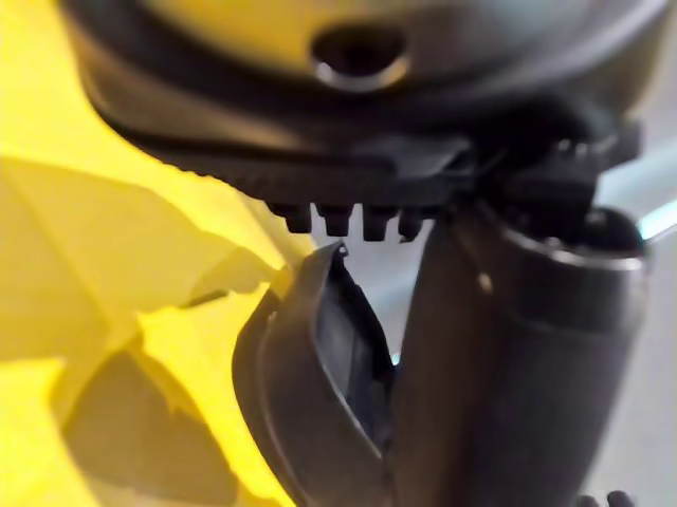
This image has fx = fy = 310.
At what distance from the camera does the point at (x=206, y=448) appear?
5.1 inches.
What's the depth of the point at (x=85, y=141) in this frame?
5.5 inches.
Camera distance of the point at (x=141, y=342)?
5.0 inches.
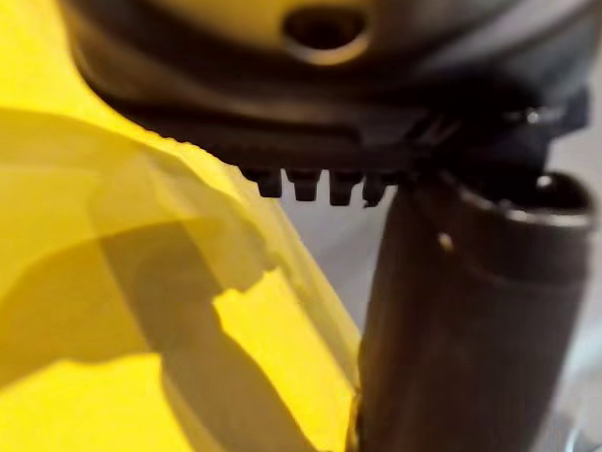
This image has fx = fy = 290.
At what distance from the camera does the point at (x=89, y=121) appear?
4.6 inches.
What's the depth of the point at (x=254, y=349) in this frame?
4.3 inches.
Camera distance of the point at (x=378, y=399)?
2.3 inches.
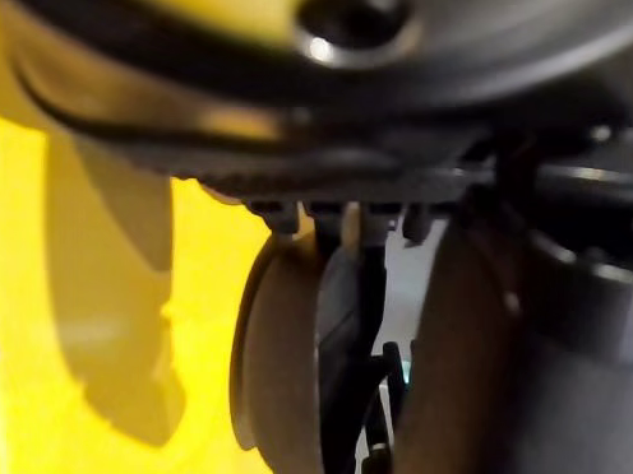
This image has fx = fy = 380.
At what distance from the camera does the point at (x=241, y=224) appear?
6.1 inches.
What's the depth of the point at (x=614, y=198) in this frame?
1.7 inches.
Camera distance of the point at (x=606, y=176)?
1.7 inches.
